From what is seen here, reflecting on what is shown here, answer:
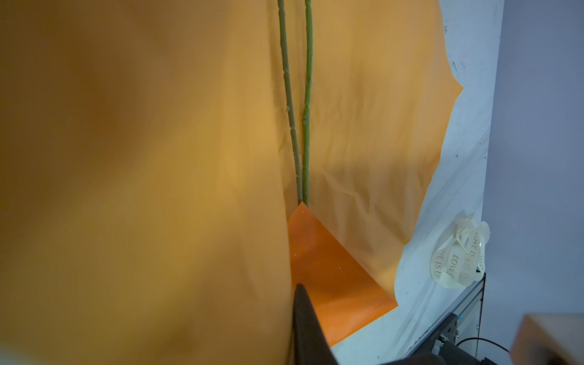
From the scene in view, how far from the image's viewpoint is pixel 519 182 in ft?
1.634

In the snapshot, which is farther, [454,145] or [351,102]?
[454,145]

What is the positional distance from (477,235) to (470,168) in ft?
0.426

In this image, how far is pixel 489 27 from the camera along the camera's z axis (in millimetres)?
413

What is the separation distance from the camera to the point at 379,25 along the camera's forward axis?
0.217 metres

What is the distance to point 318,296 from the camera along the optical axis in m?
0.187

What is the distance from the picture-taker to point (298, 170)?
0.179 meters

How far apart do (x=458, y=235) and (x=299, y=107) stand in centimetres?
42.3

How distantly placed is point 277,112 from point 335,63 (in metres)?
0.077

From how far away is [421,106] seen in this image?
0.286 m

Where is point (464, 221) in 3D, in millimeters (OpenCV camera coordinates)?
(351, 77, 406)

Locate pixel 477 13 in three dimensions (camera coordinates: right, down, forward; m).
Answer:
(0.345, -0.281, 0.371)

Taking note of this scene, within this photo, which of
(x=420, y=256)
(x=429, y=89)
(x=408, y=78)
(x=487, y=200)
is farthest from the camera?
(x=487, y=200)

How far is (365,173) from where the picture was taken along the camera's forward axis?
229 mm

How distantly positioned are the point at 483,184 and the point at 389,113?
0.439m

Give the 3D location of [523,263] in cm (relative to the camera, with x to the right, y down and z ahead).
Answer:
(58.1, 19.3, 50.4)

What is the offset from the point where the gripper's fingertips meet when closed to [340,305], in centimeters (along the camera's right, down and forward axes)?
(5.2, 6.1, 10.2)

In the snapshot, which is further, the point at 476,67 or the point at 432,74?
the point at 476,67

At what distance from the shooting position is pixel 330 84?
7.35 inches

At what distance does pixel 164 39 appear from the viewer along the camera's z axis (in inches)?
4.29

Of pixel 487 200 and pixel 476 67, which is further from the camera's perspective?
pixel 487 200

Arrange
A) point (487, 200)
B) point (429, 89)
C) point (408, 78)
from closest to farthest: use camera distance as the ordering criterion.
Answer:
point (408, 78) → point (429, 89) → point (487, 200)

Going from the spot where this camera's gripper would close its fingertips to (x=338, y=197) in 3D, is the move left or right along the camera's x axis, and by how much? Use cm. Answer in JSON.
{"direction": "right", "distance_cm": 5.4}

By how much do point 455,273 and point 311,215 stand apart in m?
0.388

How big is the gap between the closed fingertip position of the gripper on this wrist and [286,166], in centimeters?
9.9

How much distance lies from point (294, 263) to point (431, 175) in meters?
0.259

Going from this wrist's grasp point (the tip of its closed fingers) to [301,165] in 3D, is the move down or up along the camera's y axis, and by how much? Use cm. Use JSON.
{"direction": "up", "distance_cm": 6.3}
